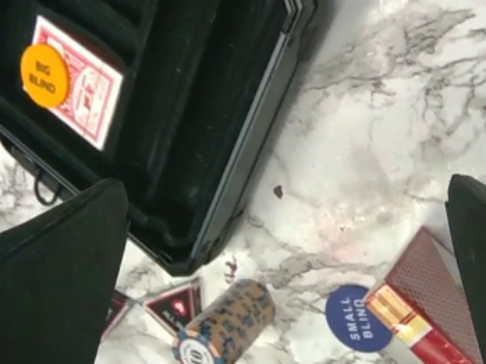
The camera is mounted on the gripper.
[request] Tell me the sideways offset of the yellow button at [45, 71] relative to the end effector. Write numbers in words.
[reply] left: nineteen centimetres
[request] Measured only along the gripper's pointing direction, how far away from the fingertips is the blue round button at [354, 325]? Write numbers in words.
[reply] five centimetres
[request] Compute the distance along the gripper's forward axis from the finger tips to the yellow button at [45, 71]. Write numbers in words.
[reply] twenty-one centimetres
